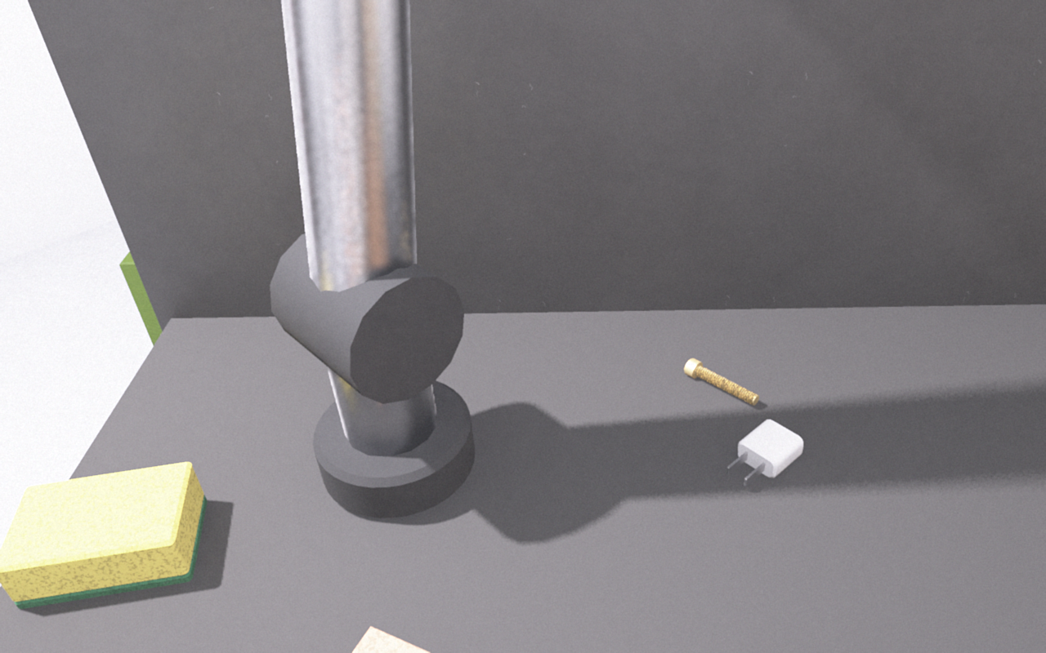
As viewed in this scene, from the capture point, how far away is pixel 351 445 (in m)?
0.51

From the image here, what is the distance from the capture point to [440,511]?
514 millimetres

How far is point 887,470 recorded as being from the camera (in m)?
0.52

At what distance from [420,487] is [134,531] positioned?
15.8 centimetres

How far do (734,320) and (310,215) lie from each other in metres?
0.35

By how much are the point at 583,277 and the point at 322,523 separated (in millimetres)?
263

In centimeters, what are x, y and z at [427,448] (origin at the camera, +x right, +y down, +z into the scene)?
(-5.7, 7.3, 50.8)

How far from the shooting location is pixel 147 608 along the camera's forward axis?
0.47 metres

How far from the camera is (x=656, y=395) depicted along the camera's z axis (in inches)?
22.95

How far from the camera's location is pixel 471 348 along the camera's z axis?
25.07 inches

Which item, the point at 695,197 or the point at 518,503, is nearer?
the point at 518,503

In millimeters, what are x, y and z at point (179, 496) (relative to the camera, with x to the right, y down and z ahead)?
(-197, 98, 489)

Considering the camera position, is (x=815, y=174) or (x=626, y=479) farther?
(x=815, y=174)

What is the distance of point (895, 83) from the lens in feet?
1.77

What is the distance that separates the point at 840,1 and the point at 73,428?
189.5cm

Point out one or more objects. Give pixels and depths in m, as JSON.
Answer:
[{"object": "sponge", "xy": [103, 535], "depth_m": 0.469}, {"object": "plug", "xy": [767, 450], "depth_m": 0.514}]

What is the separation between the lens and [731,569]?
0.47 m

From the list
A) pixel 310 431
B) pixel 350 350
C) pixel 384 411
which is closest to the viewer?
pixel 350 350
